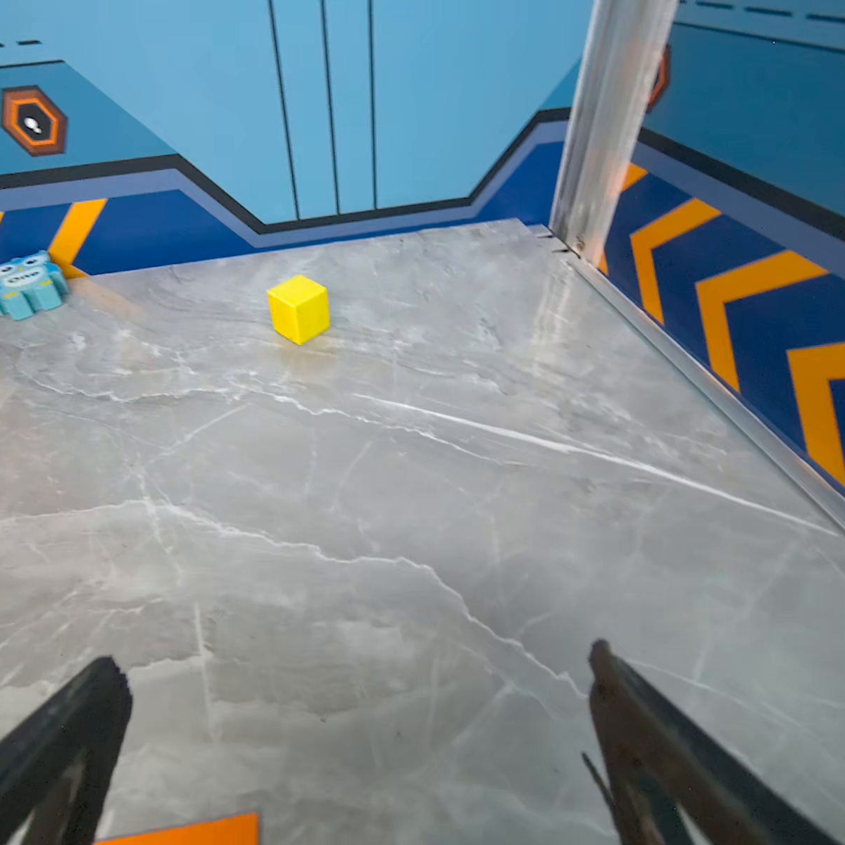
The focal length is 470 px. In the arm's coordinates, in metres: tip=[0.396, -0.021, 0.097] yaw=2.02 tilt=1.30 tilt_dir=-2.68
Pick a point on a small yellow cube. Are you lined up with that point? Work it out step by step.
Small yellow cube: pixel (297, 301)
Going straight down, the gripper lands at: (373, 794)
Error right in the picture ≈ -0.043 m
Error up in the picture ≈ 0.240 m
Picture right, in the arm's axes = (cos(yaw), sin(yaw)) = (cos(2.02), sin(2.02)) = (-0.434, 0.901)
Picture up, in the arm's axes = (-sin(yaw), cos(yaw)) = (-0.901, -0.434)
Move = error right × picture right + error up × picture up = -0.043 × (-0.434, 0.901) + 0.240 × (-0.901, -0.434) = (-0.198, -0.143) m
New position = tip + move = (0.396, -0.021) + (-0.198, -0.143) = (0.198, -0.164) m
Length of the move = √((-0.198)² + (-0.143)²) = 0.244 m
Lined up (within 0.02 m)? 0.244 ≥ 0.02, so no
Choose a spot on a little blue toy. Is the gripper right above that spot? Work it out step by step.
Little blue toy: pixel (25, 286)
Going straight down, the gripper lands at: (373, 794)
Error right in the picture ≈ -0.264 m
Error up in the picture ≈ 0.298 m
Picture right, in the arm's axes = (cos(yaw), sin(yaw)) = (cos(2.02), sin(2.02)) = (-0.434, 0.901)
Picture up, in the arm's axes = (-sin(yaw), cos(yaw)) = (-0.901, -0.434)
Move = error right × picture right + error up × picture up = -0.264 × (-0.434, 0.901) + 0.298 × (-0.901, -0.434) = (-0.154, -0.367) m
New position = tip + move = (0.396, -0.021) + (-0.154, -0.367) = (0.242, -0.388) m
Length of the move = √((-0.154)² + (-0.367)²) = 0.398 m
Lined up (within 0.02 m)? 0.398 ≥ 0.02, so no
